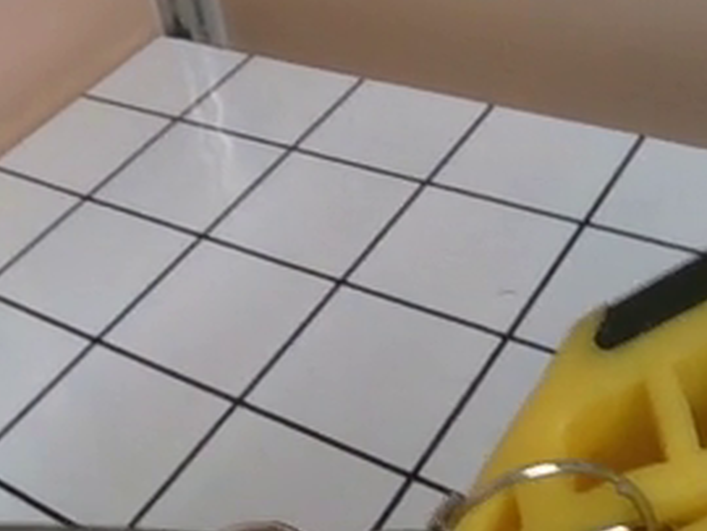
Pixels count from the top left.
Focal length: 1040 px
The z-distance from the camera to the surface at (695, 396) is 11.8 centimetres.
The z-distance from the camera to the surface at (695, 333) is 11.6 centimetres.
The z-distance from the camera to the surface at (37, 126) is 75.6 centimetres.
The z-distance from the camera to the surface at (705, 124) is 70.4 centimetres.
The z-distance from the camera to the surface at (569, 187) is 63.0 centimetres.
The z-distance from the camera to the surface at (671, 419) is 11.4 centimetres.
